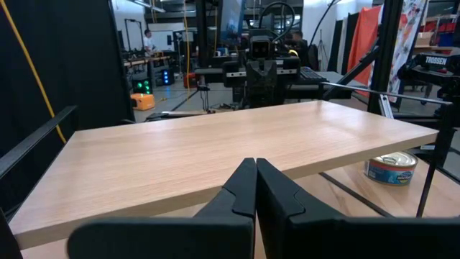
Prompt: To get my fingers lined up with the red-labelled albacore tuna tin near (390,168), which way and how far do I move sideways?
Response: 28.1 centimetres right

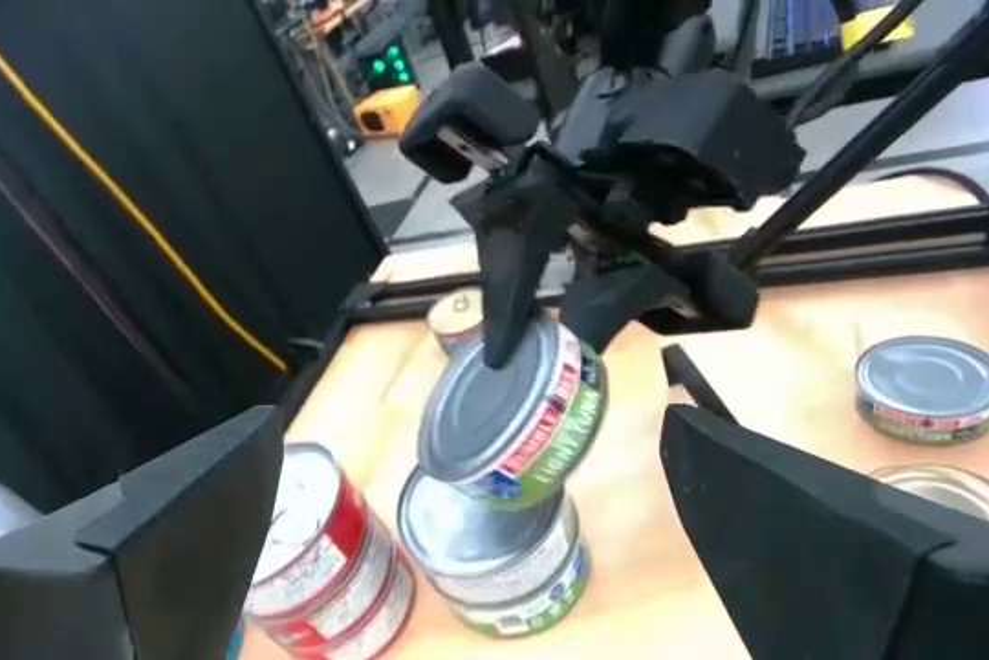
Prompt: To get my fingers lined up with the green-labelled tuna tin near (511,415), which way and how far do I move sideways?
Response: 2.9 centimetres right

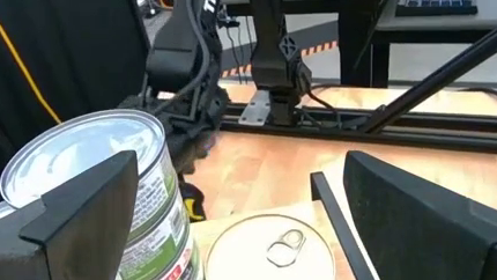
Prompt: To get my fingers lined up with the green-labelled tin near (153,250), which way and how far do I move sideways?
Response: 3.6 centimetres left

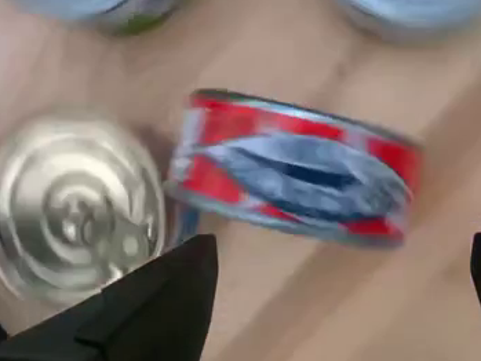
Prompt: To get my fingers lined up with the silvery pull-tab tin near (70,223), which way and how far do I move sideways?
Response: 10.4 centimetres left

